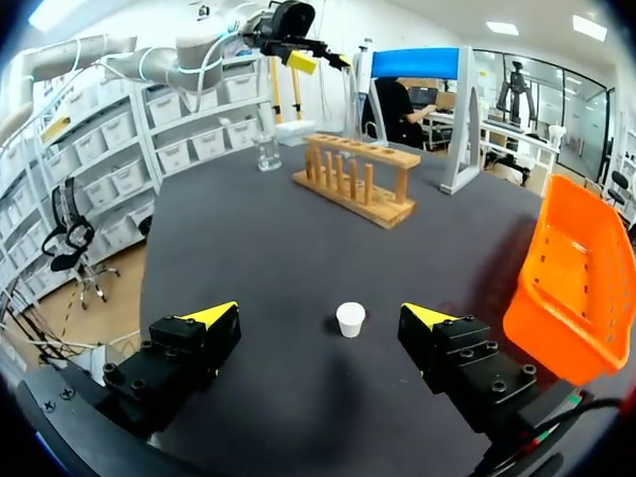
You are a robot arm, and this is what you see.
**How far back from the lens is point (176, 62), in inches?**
Approximately 12.3in.

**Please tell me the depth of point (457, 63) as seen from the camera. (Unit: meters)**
Estimated at 0.242m.

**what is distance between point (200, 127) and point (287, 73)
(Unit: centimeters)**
Close to 114.4cm.

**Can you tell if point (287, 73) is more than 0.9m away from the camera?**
yes

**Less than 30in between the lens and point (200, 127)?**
no

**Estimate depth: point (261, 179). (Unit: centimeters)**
Around 47.8cm.

